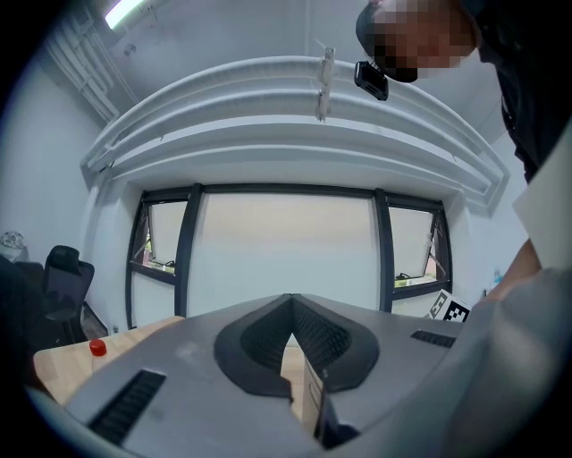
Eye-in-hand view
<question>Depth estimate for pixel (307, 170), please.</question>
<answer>89.5 cm.</answer>
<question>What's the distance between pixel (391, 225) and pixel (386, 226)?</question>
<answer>19.1 cm.</answer>
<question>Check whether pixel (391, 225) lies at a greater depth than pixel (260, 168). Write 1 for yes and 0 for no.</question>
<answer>1</answer>
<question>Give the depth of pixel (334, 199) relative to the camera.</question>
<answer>108.6 cm.</answer>
